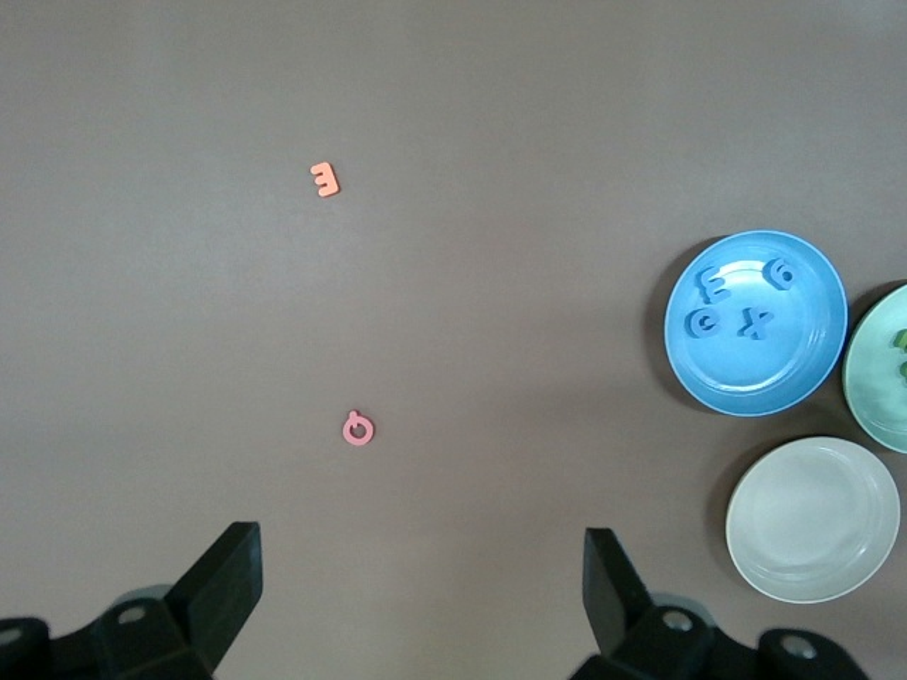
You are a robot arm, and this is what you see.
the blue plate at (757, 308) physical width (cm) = 19
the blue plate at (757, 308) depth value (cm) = 59
